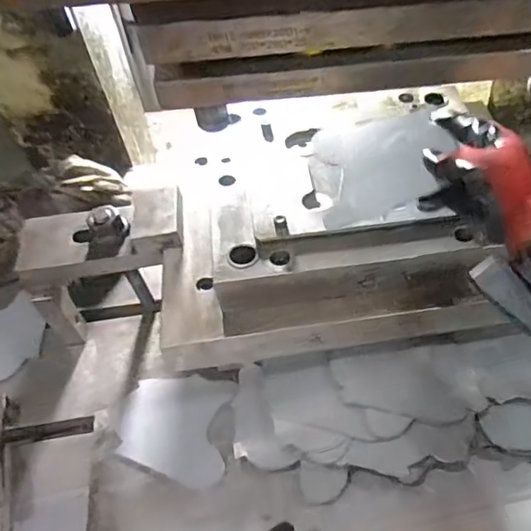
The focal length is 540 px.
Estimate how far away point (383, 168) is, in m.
0.519
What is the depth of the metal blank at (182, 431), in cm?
62.4
